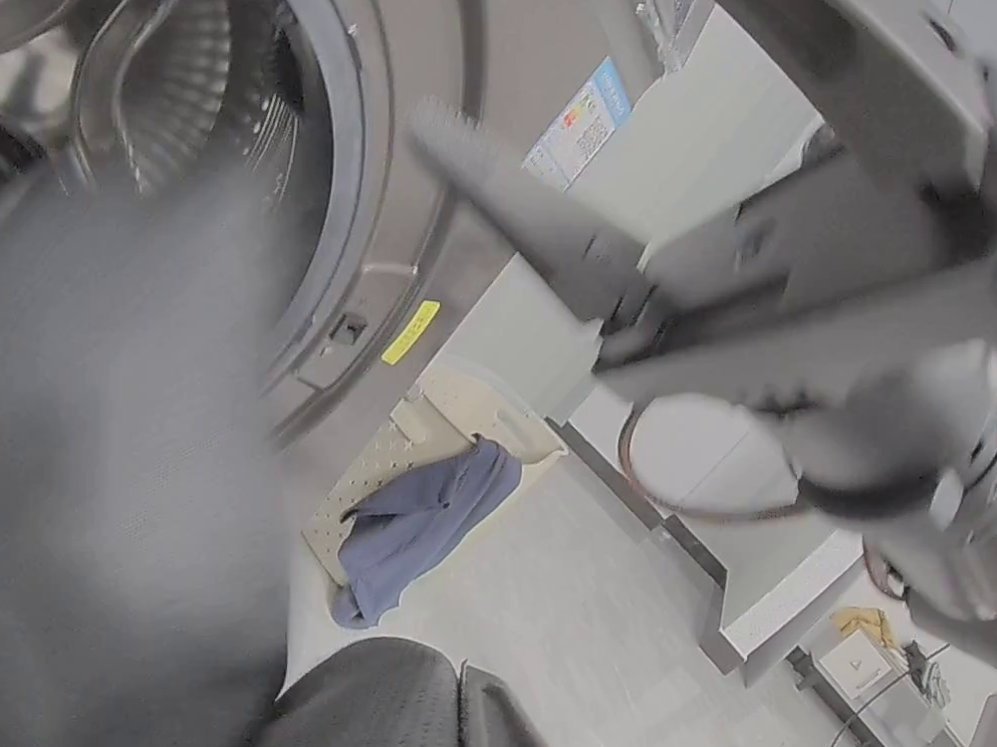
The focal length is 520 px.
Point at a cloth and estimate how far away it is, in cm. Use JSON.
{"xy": [414, 520], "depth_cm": 67.4}
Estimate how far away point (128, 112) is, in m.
0.389
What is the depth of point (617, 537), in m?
1.995
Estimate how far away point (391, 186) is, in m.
0.285
